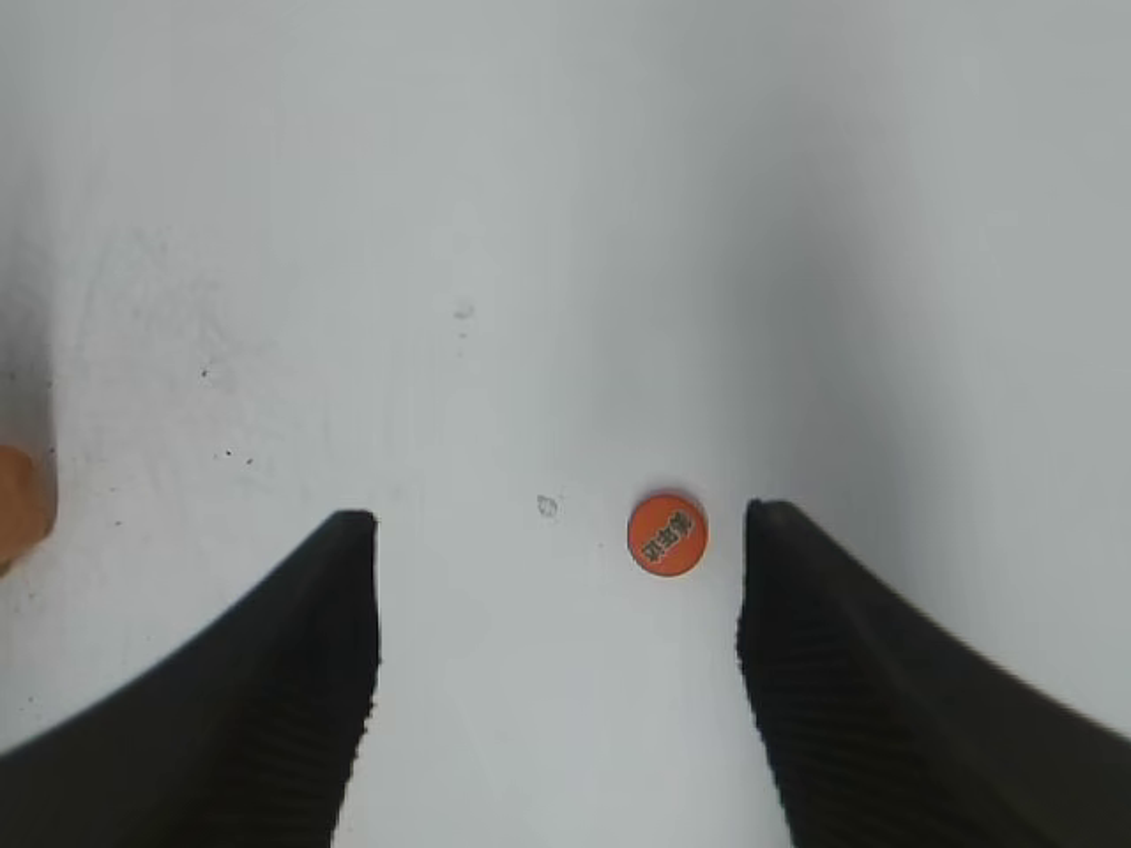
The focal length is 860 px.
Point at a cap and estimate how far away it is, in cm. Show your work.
Pixel: (667, 536)
Edges: (668, 490), (668, 576)
Apparent size = 576 - 490 = 86 px
Actual size ≈ 3.1 cm
Depth = focal length · actual size / apparent size = 860 · 3.1 / 86 = 31.0 cm
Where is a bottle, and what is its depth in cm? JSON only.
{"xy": [16, 506], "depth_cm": 34.7}
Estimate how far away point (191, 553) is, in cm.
34.9
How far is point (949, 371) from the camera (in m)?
0.313
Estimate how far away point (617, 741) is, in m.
0.320
